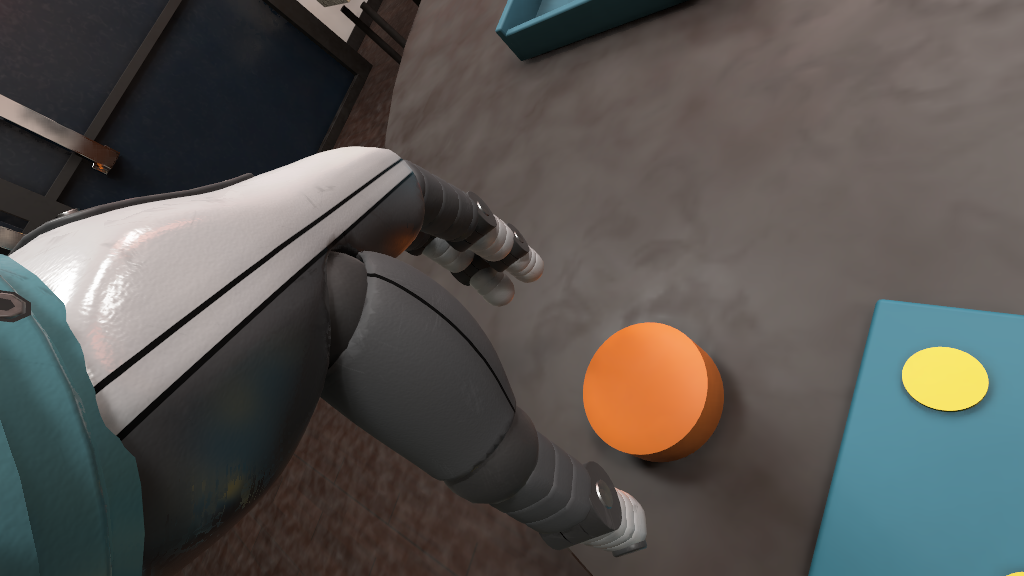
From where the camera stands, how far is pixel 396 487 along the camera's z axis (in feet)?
4.743

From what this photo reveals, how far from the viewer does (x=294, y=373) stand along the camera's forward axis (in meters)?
0.069

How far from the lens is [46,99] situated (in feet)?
7.061

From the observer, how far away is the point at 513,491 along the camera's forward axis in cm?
10.2

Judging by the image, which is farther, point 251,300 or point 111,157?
point 111,157

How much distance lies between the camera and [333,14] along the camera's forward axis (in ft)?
11.185

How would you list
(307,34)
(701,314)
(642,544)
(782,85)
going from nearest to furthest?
(642,544) < (701,314) < (782,85) < (307,34)

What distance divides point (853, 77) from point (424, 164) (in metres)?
0.330

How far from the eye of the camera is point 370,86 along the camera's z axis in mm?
3047

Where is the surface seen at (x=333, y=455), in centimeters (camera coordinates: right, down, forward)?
(-61.7, 57.9, 171.3)

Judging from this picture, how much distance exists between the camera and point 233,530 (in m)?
1.940

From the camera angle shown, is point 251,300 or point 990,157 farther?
point 990,157

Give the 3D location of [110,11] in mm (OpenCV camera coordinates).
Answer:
(-1851, -1275, 2284)

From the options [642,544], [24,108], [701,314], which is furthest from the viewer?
[24,108]

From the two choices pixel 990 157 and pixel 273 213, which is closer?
pixel 273 213

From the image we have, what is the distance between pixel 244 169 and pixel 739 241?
301.5cm

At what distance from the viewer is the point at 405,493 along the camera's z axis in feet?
4.631

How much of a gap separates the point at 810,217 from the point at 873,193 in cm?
2.3

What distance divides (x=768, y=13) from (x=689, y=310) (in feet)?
0.569

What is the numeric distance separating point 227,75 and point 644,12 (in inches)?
116.59

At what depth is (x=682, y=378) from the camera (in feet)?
0.632

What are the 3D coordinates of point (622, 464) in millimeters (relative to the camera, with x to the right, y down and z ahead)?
(49, 77, 217)

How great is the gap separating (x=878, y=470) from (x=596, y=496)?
3.97 inches
